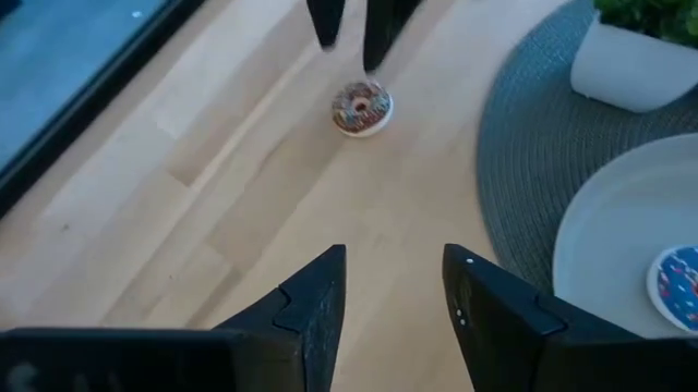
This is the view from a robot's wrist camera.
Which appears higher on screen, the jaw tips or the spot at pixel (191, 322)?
The jaw tips.
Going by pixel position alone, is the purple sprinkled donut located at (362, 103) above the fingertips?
Yes.
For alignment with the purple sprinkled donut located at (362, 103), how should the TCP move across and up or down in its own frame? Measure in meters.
Left: 0.003 meters, up: 0.031 meters.
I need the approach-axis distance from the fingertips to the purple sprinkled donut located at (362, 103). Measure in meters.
About 0.197 meters.
